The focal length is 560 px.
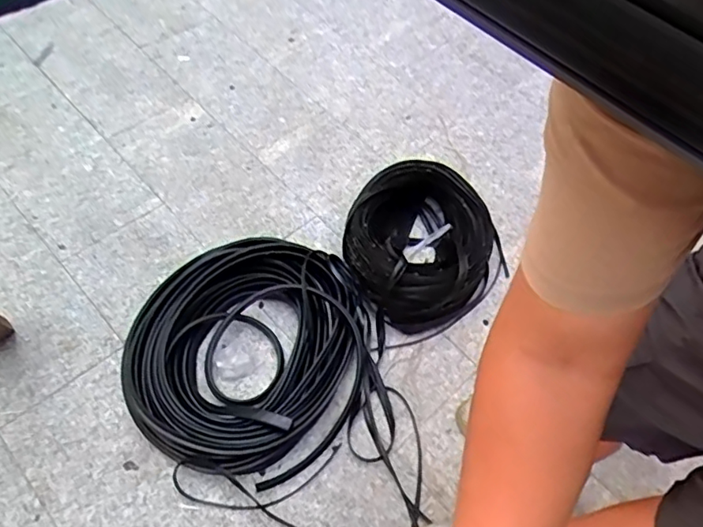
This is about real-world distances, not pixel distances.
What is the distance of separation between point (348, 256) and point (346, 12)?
1.347 meters

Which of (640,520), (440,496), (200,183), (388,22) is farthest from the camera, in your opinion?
(388,22)

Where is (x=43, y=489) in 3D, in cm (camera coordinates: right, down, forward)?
(-62.8, 46.1, 113.0)

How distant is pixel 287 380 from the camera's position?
1251 millimetres

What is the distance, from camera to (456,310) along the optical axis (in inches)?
55.59

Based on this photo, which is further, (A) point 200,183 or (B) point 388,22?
(B) point 388,22

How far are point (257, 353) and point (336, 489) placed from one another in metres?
0.360

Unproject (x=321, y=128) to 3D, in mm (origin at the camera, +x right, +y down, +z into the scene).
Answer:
(-99, -449, 1852)

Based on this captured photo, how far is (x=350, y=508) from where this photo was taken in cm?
115.3

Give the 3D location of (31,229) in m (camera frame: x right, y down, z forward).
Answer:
(-0.899, -0.094, 1.562)

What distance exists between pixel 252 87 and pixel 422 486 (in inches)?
58.81

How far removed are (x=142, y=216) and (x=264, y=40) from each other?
1042 mm

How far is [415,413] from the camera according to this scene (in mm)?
1263

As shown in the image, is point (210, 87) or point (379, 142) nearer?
point (379, 142)

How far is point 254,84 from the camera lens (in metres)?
2.042

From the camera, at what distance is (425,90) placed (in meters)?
1.997

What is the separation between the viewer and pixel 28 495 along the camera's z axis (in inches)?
44.12

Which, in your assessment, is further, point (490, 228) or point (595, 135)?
point (490, 228)

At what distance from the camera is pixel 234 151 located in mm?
1777

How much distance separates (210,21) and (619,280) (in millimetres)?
2473

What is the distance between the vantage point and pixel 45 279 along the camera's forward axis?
4.679 feet

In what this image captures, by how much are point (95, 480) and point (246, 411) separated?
0.334m

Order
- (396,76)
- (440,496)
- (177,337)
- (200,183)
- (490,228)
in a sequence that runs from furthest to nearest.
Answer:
(396,76) → (200,183) → (490,228) → (177,337) → (440,496)
